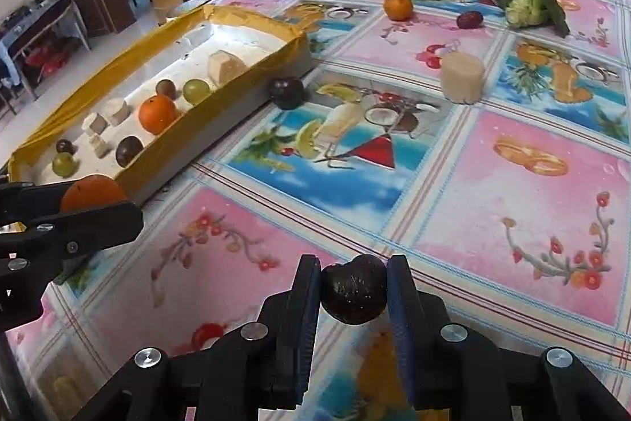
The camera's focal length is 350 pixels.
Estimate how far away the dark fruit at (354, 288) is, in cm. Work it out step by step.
Physical span ≈ 2.4 cm
Edges: (354, 258), (354, 325)
Span in the image = 325 - 258 = 67 px
Depth = focal length * physical span / span in the image = 350 * 2.4 / 67 = 12.5 cm
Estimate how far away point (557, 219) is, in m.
0.179
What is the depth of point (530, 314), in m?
0.147
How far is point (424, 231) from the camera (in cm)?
18.8
